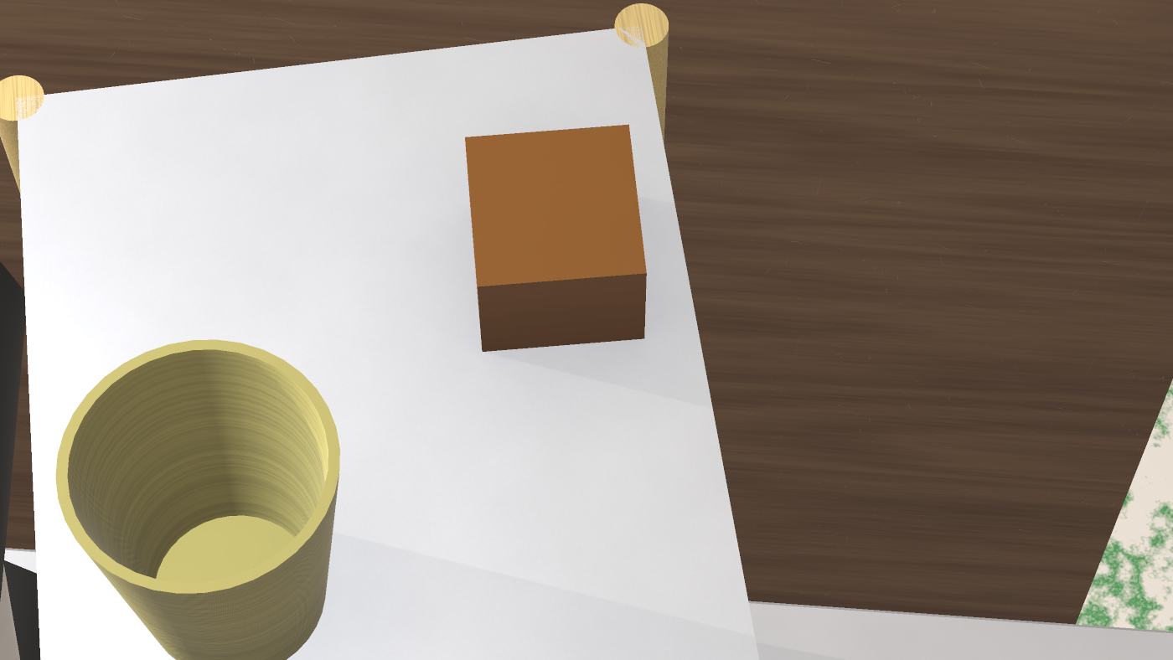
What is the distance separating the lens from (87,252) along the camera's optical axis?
81.0 cm

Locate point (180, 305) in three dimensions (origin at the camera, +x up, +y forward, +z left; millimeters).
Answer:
(7, 801, 122)

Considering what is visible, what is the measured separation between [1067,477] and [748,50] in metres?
0.497

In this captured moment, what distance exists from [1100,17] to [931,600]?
69.3 centimetres

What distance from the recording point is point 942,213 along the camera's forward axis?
144.3 cm

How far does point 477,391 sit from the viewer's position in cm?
78.6

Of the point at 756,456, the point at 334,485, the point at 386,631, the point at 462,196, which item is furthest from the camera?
the point at 756,456

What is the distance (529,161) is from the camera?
0.780m

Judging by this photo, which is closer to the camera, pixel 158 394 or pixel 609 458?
pixel 158 394

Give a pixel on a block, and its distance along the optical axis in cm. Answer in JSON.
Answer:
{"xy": [556, 238], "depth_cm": 76.7}

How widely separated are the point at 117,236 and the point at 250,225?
4.0 cm

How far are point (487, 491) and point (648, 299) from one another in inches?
3.13

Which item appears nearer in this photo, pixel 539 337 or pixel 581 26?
pixel 539 337

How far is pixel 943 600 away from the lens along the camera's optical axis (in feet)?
6.172

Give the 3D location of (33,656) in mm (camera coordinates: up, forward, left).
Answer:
(-136, 1115, 231)

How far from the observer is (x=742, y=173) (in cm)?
142.4

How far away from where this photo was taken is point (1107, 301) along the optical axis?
1509 mm

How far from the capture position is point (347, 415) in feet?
2.566
